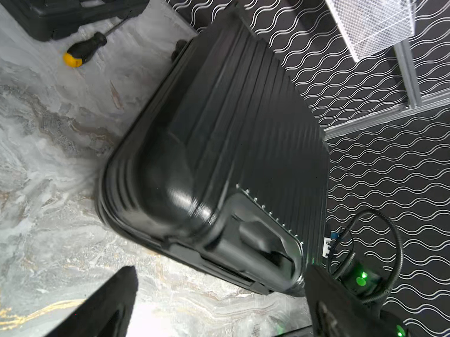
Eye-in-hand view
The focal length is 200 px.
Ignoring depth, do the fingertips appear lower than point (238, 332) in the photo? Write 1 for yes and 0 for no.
0
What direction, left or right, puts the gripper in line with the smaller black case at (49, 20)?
left
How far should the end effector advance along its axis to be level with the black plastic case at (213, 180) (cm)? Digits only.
10.4
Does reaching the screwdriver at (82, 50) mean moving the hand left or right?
left
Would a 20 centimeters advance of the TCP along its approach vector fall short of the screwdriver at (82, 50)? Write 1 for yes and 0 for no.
1
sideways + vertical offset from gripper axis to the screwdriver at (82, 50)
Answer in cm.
22.8 left, 10.6 up
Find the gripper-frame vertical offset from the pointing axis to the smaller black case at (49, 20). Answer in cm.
13.8 up
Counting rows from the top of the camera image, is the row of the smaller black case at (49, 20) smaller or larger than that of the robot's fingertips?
smaller
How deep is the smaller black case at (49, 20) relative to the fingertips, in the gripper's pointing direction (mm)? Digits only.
265
